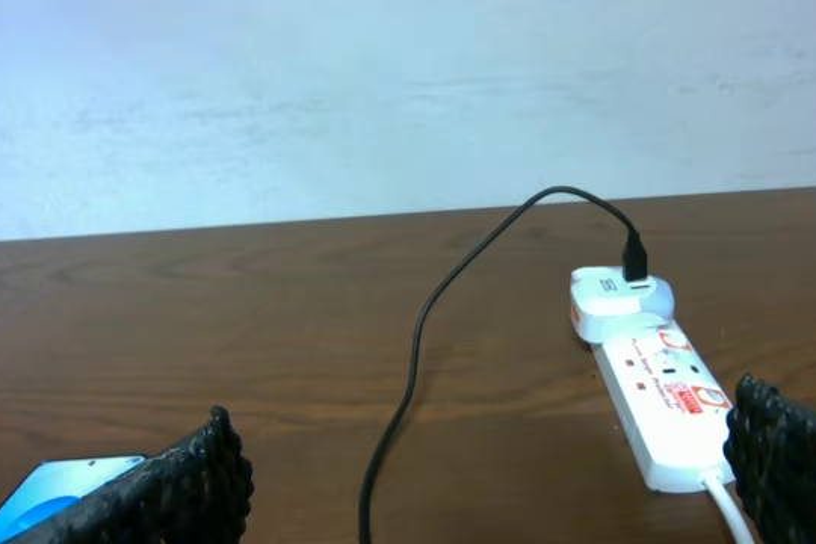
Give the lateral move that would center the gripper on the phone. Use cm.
Left 24.8 cm
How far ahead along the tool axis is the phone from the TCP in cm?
~14.0 cm
